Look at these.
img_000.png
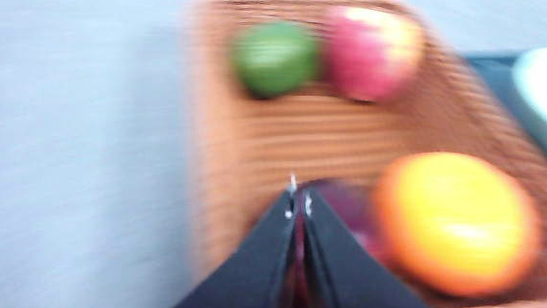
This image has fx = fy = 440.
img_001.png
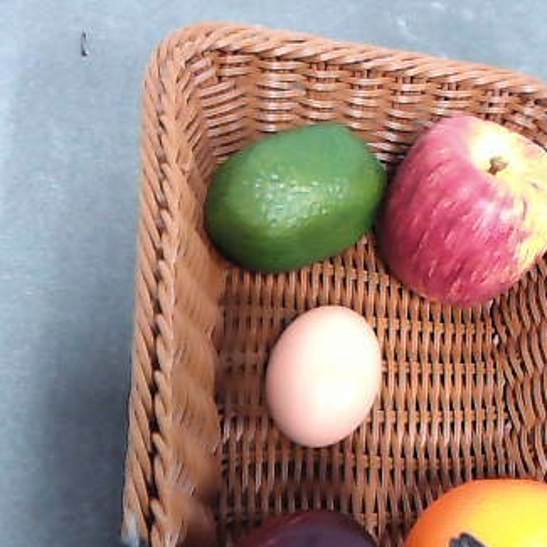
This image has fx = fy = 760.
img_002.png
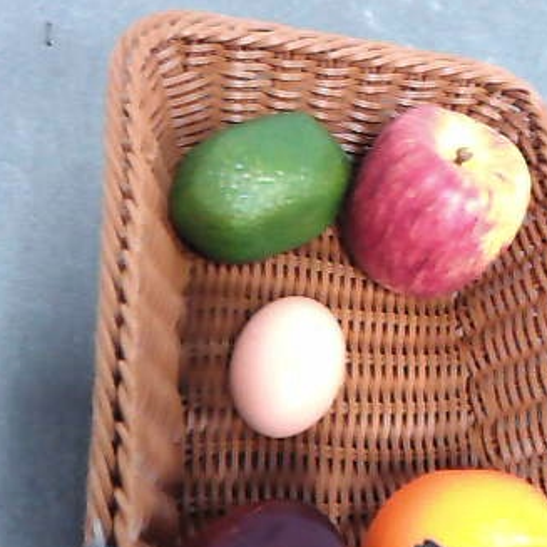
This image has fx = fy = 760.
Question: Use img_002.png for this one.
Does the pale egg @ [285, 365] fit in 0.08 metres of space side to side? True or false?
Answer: true

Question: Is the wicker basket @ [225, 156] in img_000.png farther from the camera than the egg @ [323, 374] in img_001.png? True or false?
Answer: false

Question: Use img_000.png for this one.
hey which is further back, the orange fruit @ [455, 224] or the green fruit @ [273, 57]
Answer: the green fruit

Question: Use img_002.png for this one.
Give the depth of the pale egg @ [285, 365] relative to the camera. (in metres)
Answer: 0.282 metres

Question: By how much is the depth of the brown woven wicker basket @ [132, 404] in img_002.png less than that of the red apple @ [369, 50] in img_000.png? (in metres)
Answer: 0.080 metres

